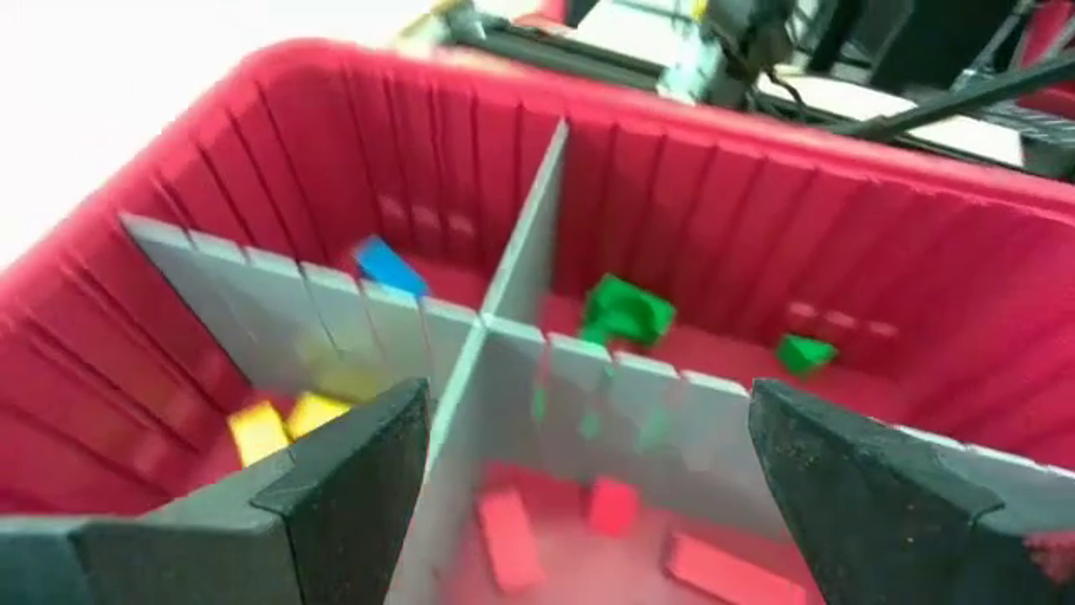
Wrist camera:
<question>Would the misplaced red block seen at column 613, row 498 go between two walls 2 cm apart?</question>
<answer>No</answer>
<question>Give me the depth of the green block seen at column 803, row 353. I need it in cm.</question>
<answer>45.1 cm</answer>
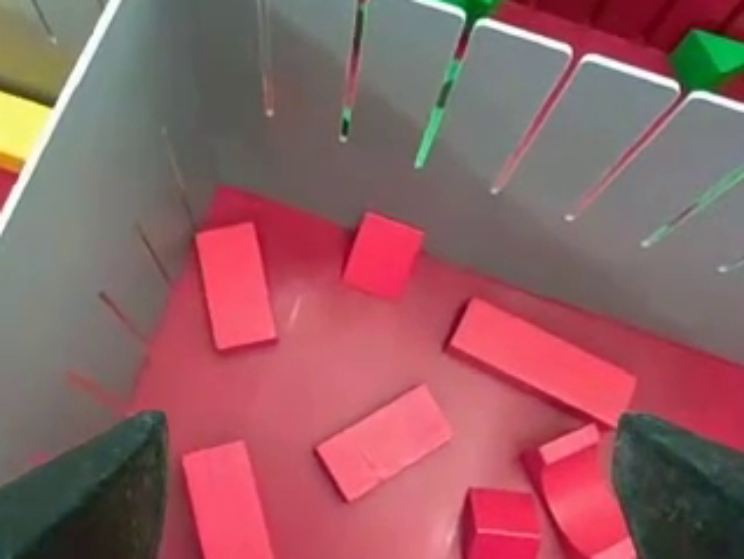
<question>Give me the depth of the misplaced red block seen at column 501, row 342. I need it in cm.</question>
<answer>37.4 cm</answer>
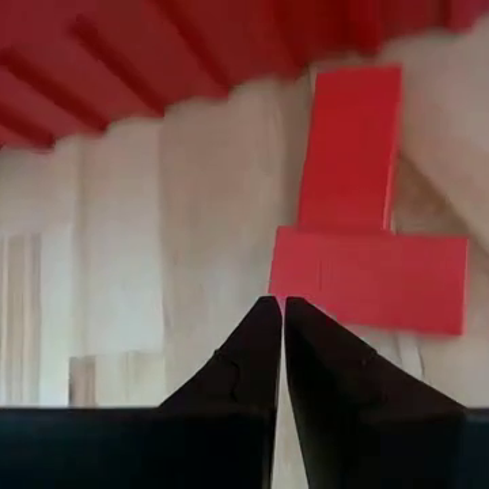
<question>Give me the depth of the red block seen at column 383, row 279. I need it in cm.</question>
<answer>13.3 cm</answer>
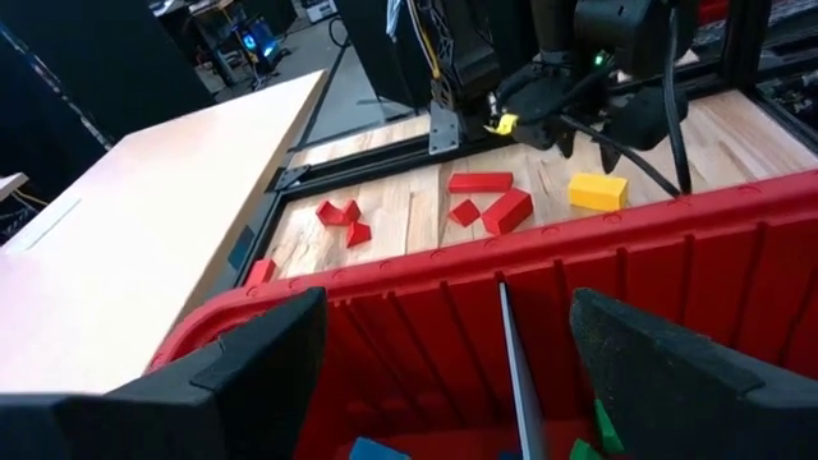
<question>Give me the depth of the red block seen at column 506, row 212. I need it in cm.</question>
<answer>51.5 cm</answer>
